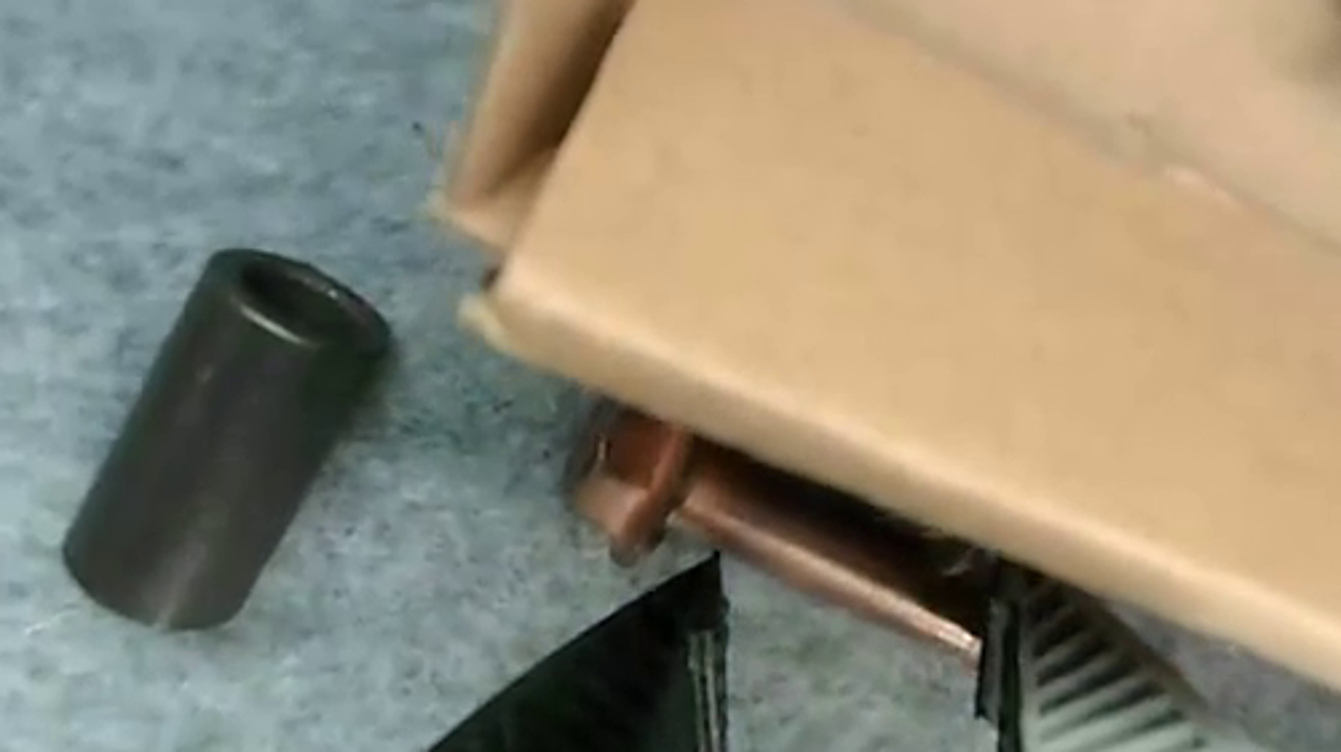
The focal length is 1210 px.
1. distance from camera to the copper bolt?
a) 0.12 metres b) 0.07 metres
a
2. Camera distance of the cardboard box?
a) 0.08 metres b) 0.05 metres
a
3. What distance separates the loose sleeve from the camera?
a) 0.23 metres b) 0.11 metres
b
4. Please, the length of the loose sleeve?
a) 0.04 metres b) 0.16 metres c) 0.32 metres d) 0.08 metres
a
